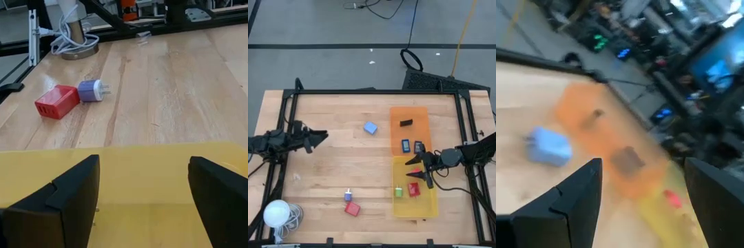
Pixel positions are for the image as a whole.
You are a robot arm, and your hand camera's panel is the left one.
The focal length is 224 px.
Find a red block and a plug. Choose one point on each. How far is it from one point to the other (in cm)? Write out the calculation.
Red block: pixel (56, 100), depth ≈ 33.4 cm
Plug: pixel (92, 90), depth ≈ 34.9 cm
Offset in the image plane ≈ 5.4 cm
Depth offset = 34.9 - 33.4 = 1.5 cm
Distance = sqrt(offset in the image plane^2 + depth offset^2) = sqrt(5.4^2 + 1.5^2) = 5.6 cm
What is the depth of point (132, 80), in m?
0.402
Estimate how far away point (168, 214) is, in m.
0.194
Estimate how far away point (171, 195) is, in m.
0.199
